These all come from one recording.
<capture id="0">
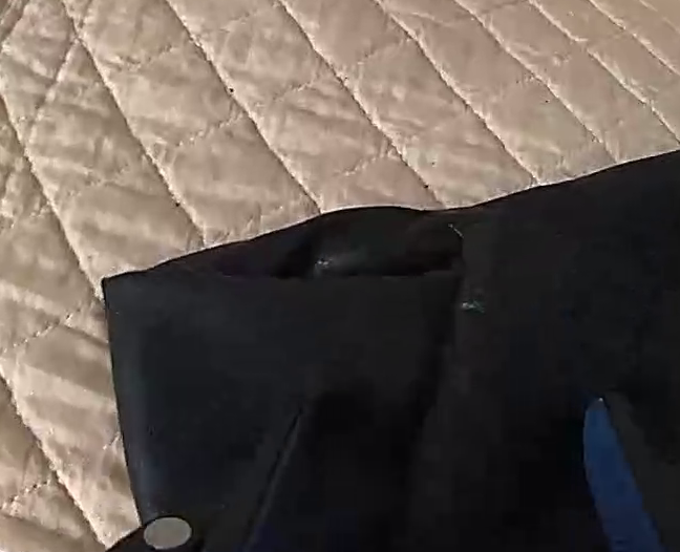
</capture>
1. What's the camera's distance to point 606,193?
155 mm
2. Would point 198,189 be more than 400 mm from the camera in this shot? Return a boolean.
false
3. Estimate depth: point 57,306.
139 mm
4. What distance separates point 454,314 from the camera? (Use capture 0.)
134 mm
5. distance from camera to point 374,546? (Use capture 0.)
109 mm
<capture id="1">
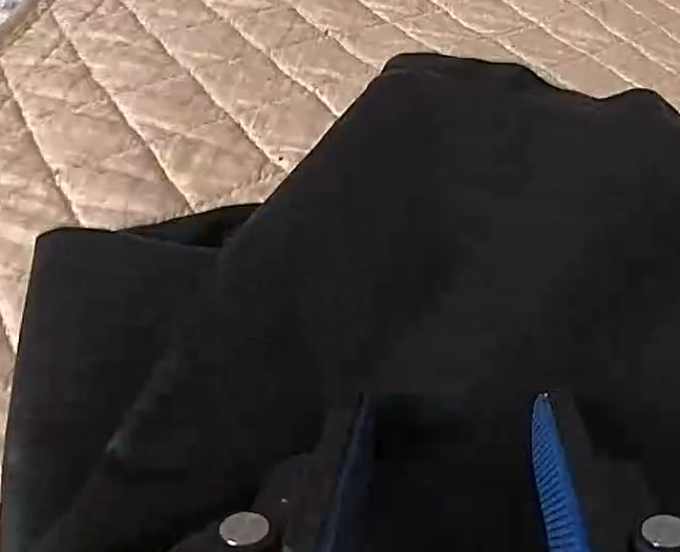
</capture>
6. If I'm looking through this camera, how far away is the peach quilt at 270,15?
242 mm
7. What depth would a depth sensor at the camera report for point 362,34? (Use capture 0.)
189 mm
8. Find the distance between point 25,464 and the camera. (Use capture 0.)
121 mm
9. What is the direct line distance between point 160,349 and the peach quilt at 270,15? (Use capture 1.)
167 mm
